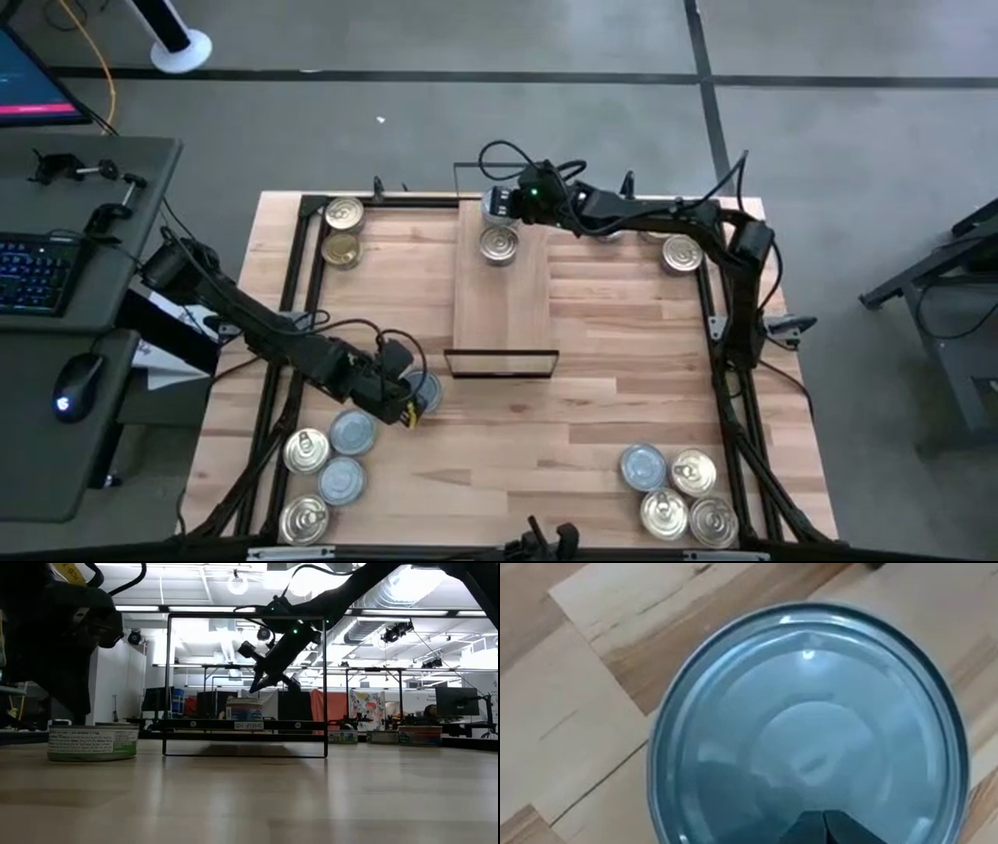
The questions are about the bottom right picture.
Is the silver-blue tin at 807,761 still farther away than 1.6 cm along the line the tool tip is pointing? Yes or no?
yes
